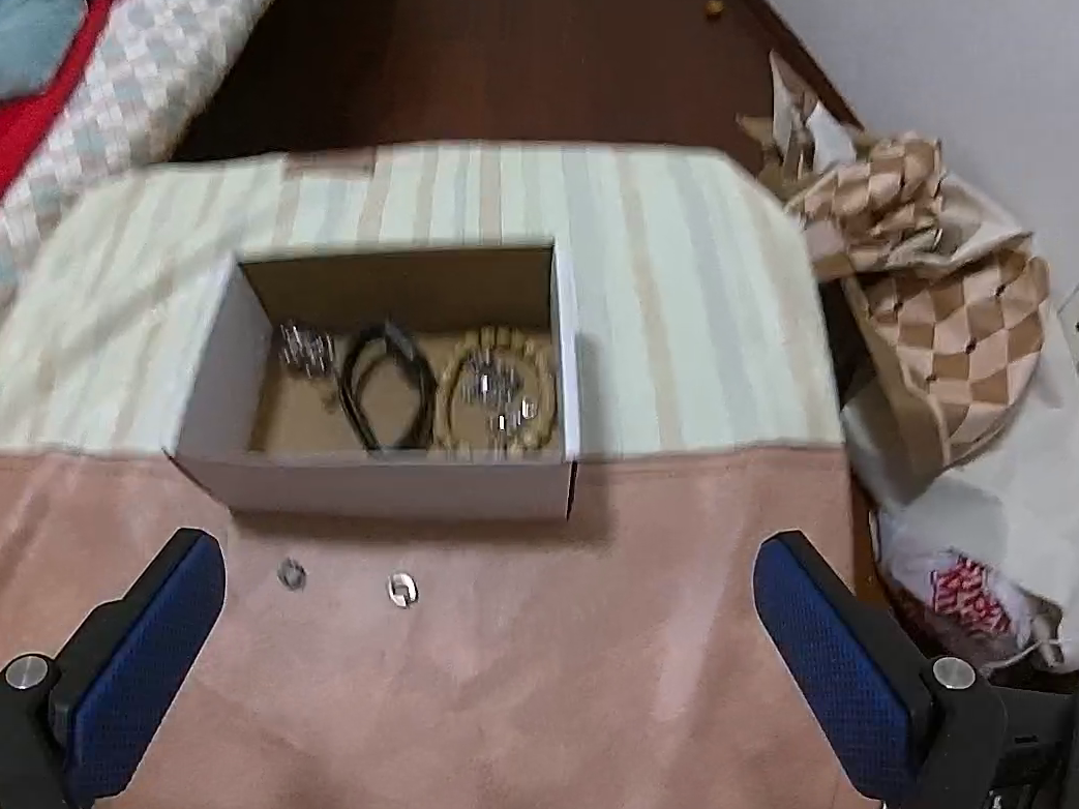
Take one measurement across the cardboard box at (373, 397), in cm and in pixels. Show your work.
Physical size ≈ 13.6 cm
Edge pixels: (373, 251), (373, 516)
Size in pixels = 516 - 251 = 265 px
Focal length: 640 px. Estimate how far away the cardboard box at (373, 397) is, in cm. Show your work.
Distance = focal length · physical size / size in pixels = 640 · 13.6 / 265 = 32.8 cm
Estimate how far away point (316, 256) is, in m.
0.326
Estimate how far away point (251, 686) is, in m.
0.262
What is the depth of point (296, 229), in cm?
43.3
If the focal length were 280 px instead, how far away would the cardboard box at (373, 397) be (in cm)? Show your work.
Distance = focal length · physical size / size in pixels = 280 · 13.6 / 265 = 14.4 cm
